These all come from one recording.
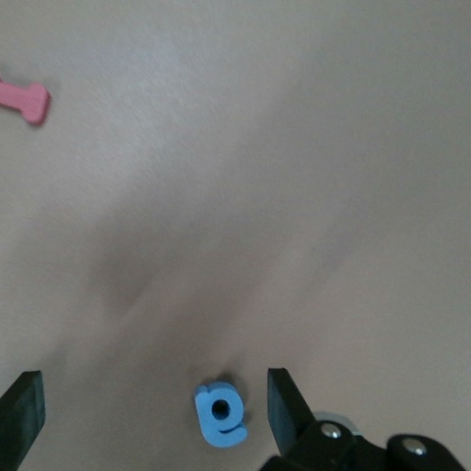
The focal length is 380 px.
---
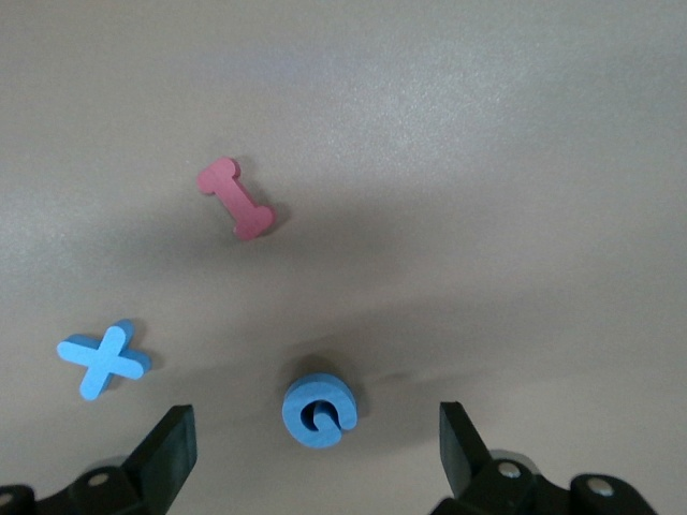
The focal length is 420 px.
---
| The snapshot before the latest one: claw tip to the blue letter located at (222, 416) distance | 0.05 m |
